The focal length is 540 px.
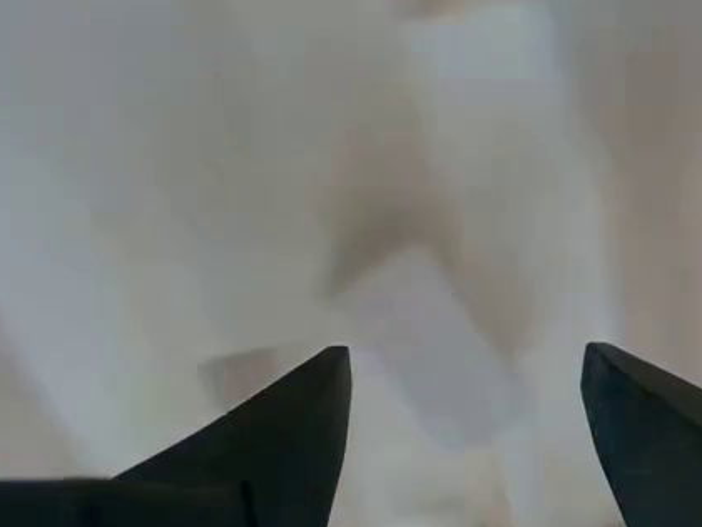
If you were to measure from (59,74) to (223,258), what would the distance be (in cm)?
6.0

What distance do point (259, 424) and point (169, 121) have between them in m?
0.10

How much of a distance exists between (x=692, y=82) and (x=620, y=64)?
2.1 cm

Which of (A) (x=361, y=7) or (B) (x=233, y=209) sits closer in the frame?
(A) (x=361, y=7)

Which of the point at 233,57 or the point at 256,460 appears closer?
the point at 256,460

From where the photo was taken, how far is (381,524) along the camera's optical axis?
20.1 centimetres

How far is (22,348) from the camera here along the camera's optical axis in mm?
178

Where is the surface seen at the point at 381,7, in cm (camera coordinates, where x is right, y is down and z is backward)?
(0.8, -6.2, -13.2)

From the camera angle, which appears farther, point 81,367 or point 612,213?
point 81,367

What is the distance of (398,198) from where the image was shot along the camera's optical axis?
0.15m

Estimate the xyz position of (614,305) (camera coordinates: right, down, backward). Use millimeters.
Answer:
(82, 13, -159)

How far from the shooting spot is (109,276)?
0.17 m

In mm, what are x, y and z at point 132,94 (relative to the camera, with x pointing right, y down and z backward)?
(-55, -43, -145)

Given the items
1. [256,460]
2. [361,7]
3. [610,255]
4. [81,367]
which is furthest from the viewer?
[81,367]

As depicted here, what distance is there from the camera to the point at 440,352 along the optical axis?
170mm

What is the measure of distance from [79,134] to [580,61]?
0.432ft

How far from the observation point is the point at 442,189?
5.86 inches

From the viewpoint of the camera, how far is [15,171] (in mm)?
156

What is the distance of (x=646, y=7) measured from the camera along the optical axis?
12.7 centimetres

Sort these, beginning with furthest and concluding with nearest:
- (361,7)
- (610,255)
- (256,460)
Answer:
(610,255) > (361,7) > (256,460)

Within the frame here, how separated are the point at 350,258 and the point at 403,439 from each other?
0.07 metres

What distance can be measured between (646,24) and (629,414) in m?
0.10

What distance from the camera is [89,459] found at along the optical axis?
0.640ft
